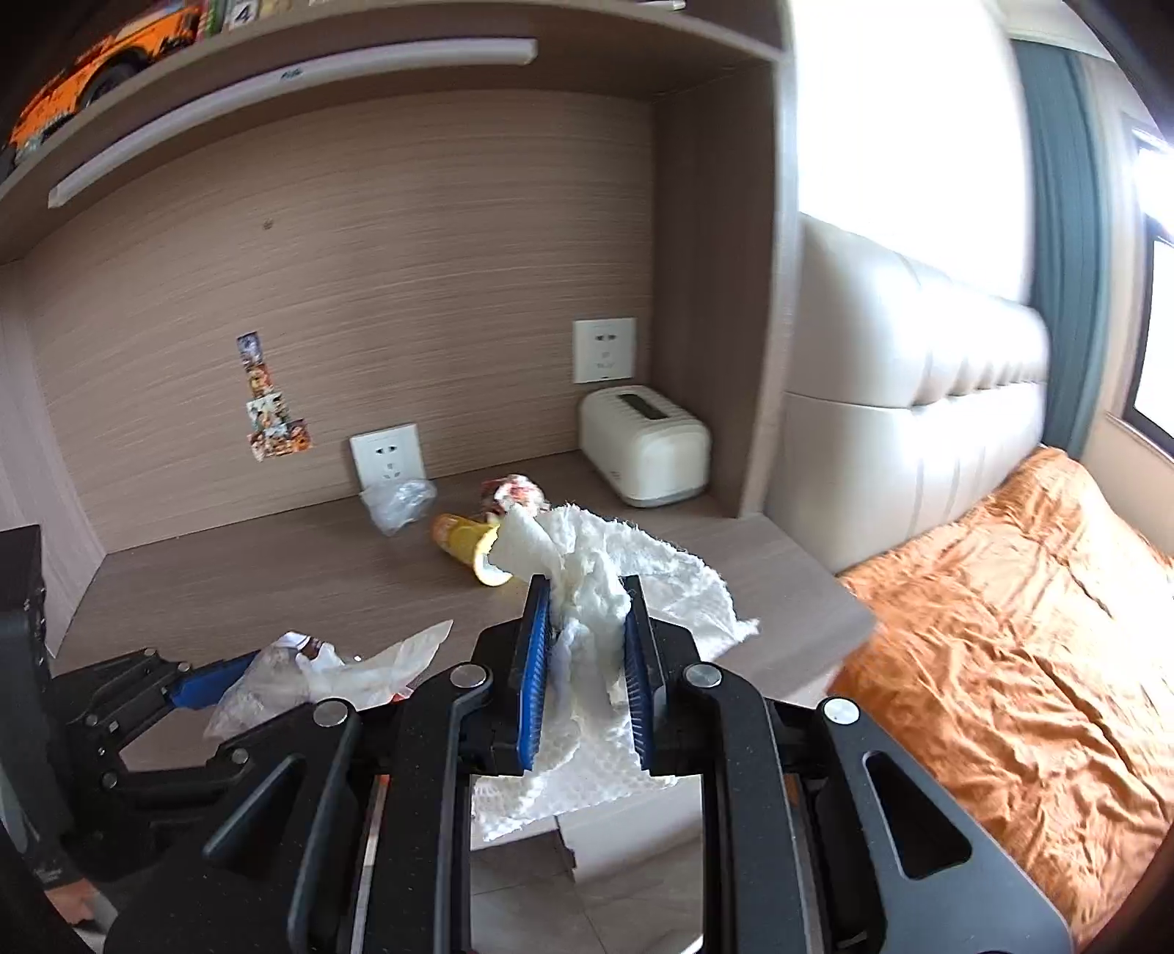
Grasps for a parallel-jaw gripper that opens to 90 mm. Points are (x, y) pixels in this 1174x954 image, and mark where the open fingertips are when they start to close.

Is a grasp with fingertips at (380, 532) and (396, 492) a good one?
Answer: Yes

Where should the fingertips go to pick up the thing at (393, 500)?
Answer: [[367, 518], [440, 495]]

